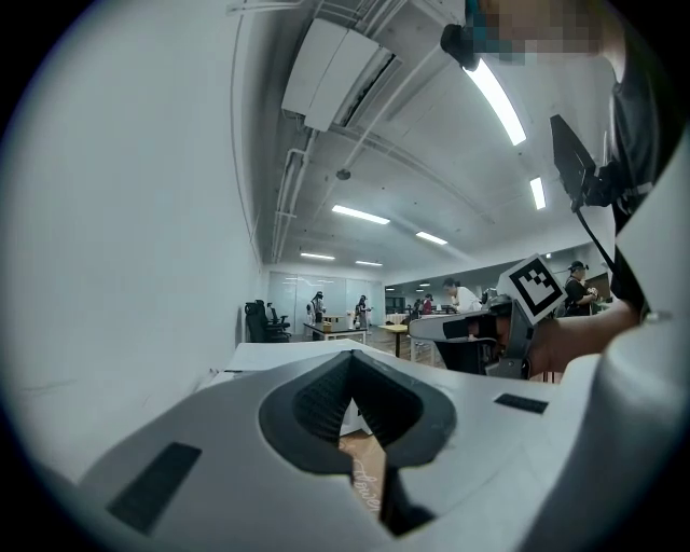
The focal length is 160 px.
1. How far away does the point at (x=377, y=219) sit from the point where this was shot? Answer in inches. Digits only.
118.3
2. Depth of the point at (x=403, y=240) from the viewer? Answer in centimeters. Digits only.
561.6
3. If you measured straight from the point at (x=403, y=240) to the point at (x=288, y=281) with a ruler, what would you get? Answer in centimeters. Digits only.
427.1
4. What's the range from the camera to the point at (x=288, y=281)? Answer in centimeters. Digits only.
526.5
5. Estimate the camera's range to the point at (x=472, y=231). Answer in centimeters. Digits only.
436.3
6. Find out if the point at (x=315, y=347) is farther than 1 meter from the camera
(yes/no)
No.
